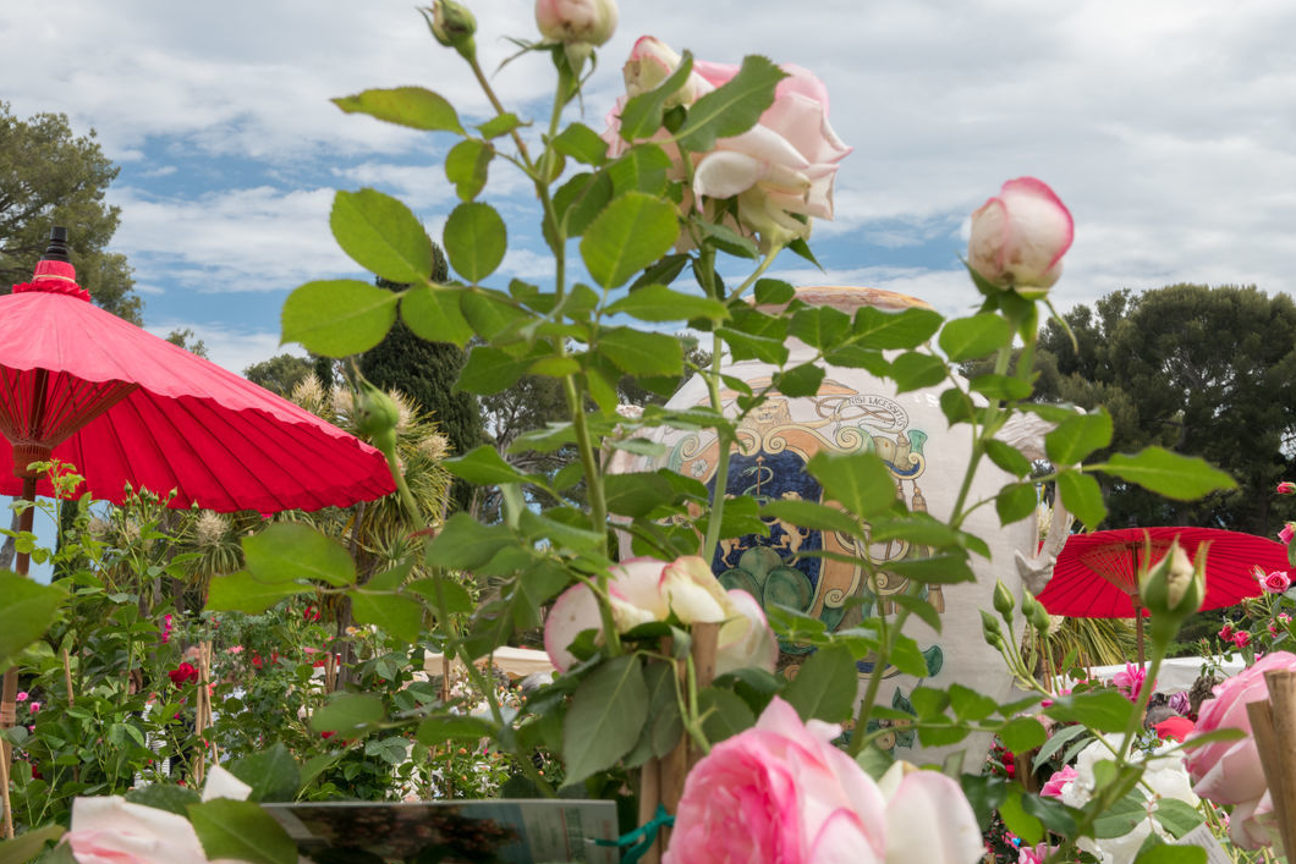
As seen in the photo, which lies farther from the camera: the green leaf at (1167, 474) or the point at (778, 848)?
The green leaf at (1167, 474) is more distant.
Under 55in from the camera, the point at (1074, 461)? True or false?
true
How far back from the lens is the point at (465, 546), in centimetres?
It's about 59.1cm away.
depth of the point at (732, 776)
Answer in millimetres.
530mm.
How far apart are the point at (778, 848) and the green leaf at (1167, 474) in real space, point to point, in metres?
I get 0.230m.
